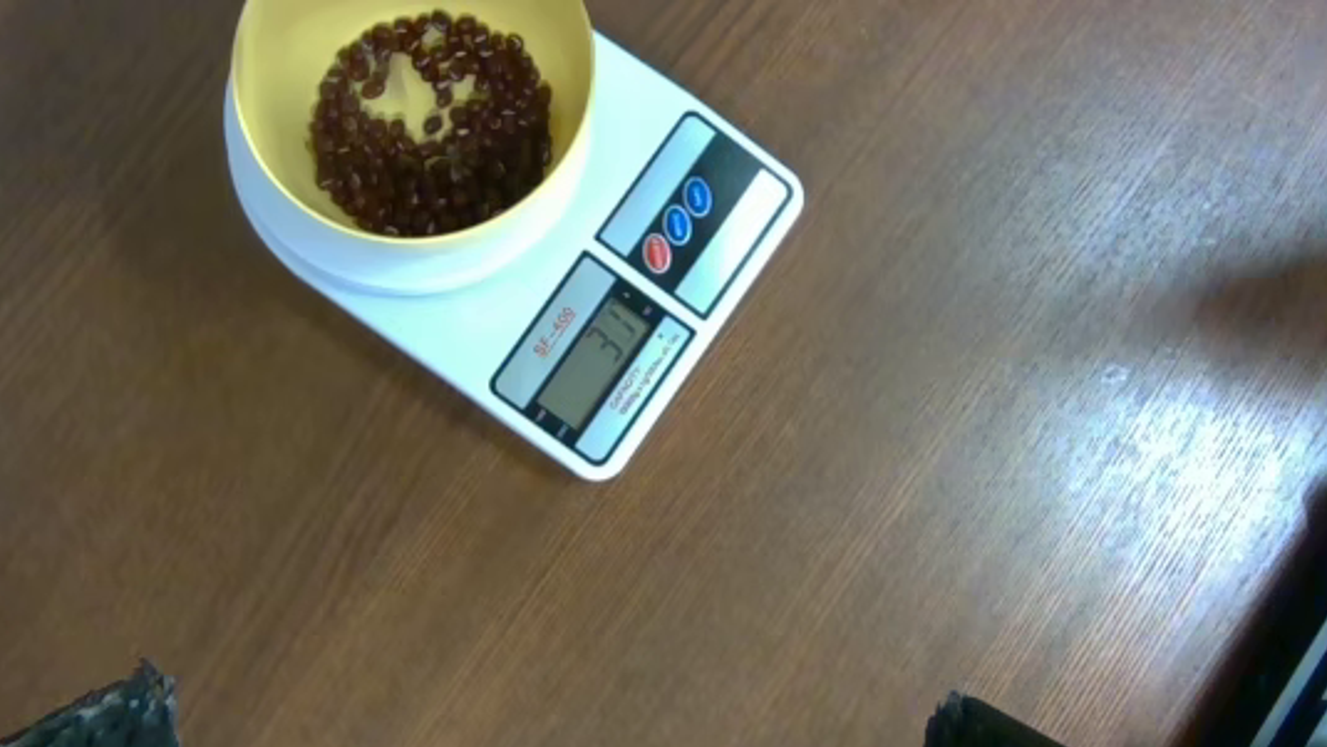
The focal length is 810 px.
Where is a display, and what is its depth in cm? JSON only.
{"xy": [606, 346], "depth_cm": 31.9}
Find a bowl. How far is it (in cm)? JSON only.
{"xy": [266, 63], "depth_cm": 27.5}
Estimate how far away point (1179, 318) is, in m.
0.342
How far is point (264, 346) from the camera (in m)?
0.338
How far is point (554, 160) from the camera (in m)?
0.294
